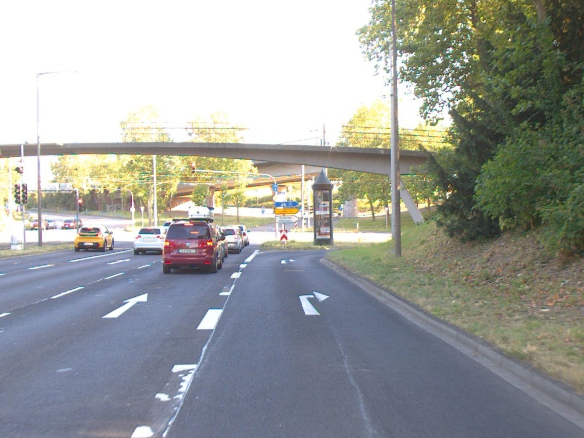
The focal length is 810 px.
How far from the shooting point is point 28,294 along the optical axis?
19073mm

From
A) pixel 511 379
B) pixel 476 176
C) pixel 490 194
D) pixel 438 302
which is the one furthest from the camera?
pixel 476 176

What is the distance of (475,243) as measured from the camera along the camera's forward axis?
23979mm

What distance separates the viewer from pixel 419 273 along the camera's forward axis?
2098cm

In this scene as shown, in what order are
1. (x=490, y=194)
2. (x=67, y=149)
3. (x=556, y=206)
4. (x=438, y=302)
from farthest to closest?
(x=67, y=149) > (x=490, y=194) > (x=556, y=206) > (x=438, y=302)

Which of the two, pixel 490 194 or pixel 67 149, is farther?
pixel 67 149

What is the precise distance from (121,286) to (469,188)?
10.5 meters

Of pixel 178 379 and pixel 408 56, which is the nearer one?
pixel 178 379

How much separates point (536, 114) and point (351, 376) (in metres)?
15.9

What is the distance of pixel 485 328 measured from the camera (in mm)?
10367

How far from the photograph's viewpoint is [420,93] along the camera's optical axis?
1273 inches

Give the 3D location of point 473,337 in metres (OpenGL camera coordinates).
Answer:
(2.31, -1.44, -10.11)

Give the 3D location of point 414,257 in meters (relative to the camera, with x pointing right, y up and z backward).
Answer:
(4.04, -1.22, -26.48)

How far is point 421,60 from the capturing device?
3051 centimetres

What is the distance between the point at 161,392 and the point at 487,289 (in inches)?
385

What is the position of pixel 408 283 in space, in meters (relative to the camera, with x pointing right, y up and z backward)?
(2.63, -1.38, -18.10)

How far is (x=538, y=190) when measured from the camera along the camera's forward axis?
18.2 meters

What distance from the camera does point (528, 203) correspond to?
66.1ft

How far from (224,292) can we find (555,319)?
8.99m

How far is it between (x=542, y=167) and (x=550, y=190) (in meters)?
0.77

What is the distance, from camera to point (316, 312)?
14.3m

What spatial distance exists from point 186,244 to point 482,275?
36.5 ft

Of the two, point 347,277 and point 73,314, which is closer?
point 73,314
